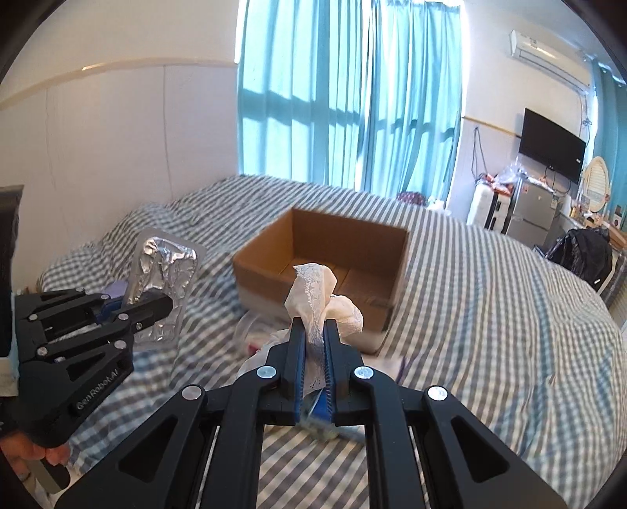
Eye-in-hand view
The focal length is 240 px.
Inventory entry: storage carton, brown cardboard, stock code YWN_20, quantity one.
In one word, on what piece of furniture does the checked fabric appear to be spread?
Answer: Bed
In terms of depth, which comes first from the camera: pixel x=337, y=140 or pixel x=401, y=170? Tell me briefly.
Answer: Pixel x=337, y=140 is closer to the camera.
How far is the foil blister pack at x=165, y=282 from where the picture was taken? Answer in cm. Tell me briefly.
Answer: The depth is 15.6 cm.
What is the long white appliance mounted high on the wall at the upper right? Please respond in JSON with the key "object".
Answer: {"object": "air conditioner"}
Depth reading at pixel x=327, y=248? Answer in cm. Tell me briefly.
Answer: Its depth is about 46.6 cm.
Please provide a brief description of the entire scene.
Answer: A black gripper holds a piece of whitish, crumpled material above a large surface covered in checked fabric, on which an open cardboard box and a silvery package rest. A second black gripper is visible at the left. In the background are bright blue-green curtains, a wall-mounted television, an air conditioner and a small grey refrigerator.
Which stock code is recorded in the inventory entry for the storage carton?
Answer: The recorded stock code is YWN_20.
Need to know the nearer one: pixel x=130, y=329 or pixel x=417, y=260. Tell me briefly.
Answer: I'd say pixel x=130, y=329.
